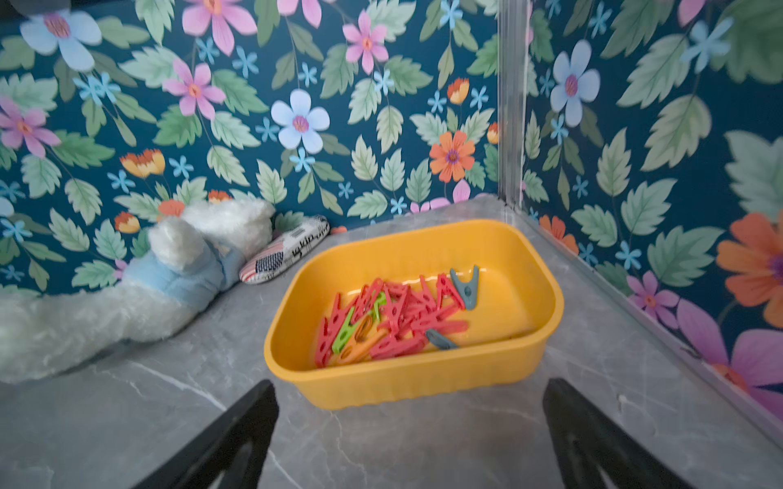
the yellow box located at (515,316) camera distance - 11.1 inches
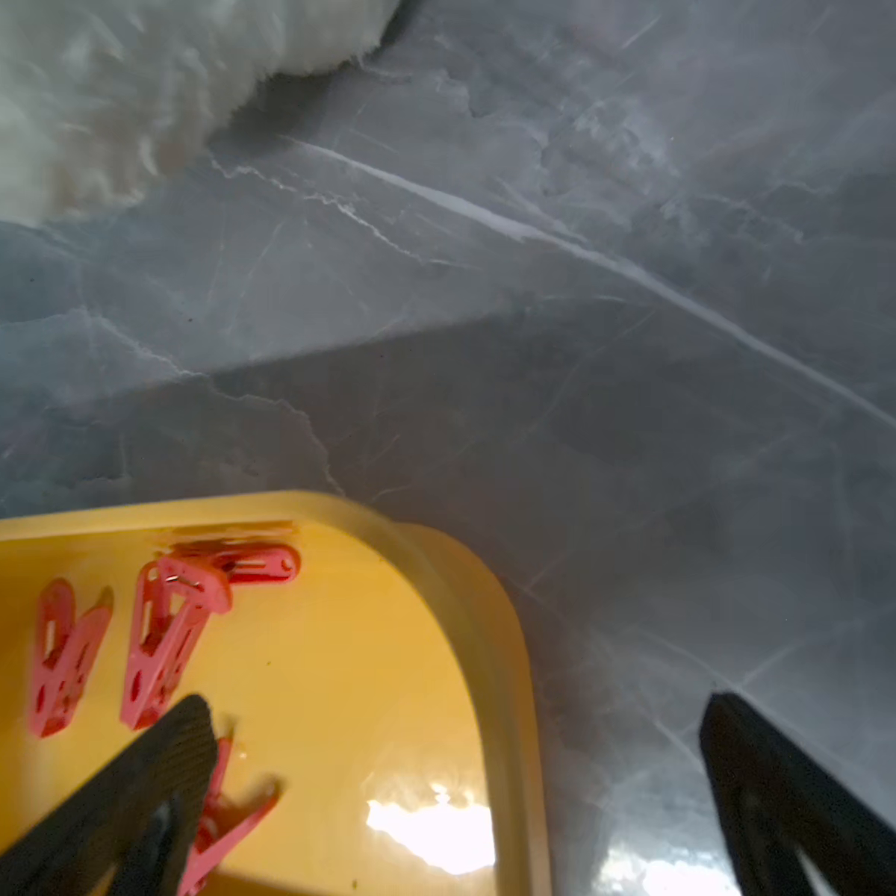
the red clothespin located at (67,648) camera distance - 8.2 inches
